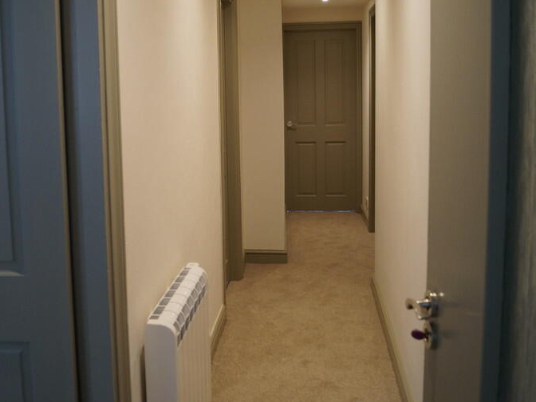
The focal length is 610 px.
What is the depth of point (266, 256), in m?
4.758
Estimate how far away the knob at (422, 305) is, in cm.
113.8
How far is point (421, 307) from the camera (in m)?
1.111
